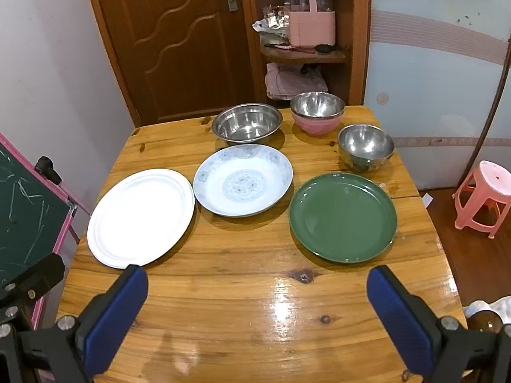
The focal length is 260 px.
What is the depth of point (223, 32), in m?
1.26
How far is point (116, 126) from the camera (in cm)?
143.4
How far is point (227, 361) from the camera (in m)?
0.28
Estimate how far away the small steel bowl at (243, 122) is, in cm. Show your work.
Physical size ≈ 15.3 cm
Edge pixels: (212, 125), (282, 121)
Size in pixels = sqrt((282 - 212)^2 + (125 - 121)^2) = 70 px
Distance from the camera = focal length * physical size / size in pixels = 260 * 15.3 / 70 = 56.8 cm
